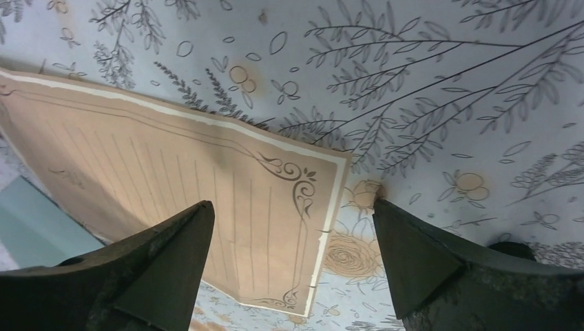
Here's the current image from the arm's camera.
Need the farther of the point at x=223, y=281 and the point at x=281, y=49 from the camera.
the point at x=223, y=281

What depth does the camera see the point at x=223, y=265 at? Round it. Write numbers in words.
twenty-five centimetres

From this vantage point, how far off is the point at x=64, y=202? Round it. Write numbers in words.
twenty-seven centimetres

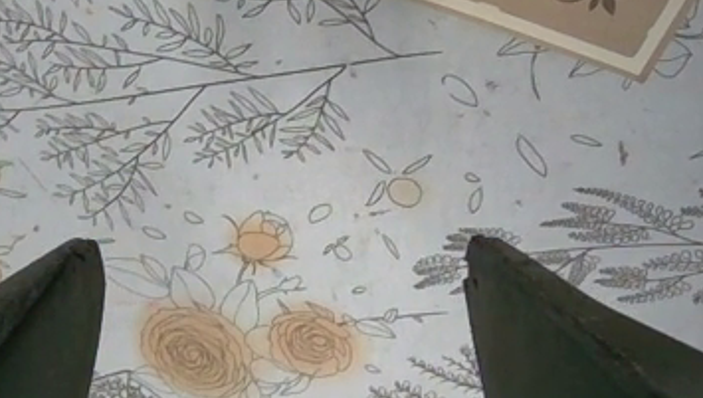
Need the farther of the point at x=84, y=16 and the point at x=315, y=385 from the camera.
the point at x=315, y=385

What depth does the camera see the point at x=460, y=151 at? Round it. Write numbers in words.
twenty-two centimetres

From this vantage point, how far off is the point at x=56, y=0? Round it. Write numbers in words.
twenty-two centimetres

